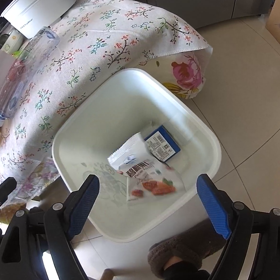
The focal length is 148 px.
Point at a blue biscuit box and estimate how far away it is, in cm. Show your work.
Location: (164, 145)
Edge pixels: (152, 132), (172, 157)
Span in pixels = √((172 - 152)² + (157 - 132)²) = 32 px
True span ≈ 9.3 cm
Depth = focal length × true span / span in pixels = 148 × 9.3 / 32 = 43.0 cm
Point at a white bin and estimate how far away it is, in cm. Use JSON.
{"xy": [207, 141], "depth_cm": 19.1}
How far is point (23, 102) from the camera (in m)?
0.214
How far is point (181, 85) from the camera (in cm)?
31.1
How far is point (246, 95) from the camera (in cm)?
43.3
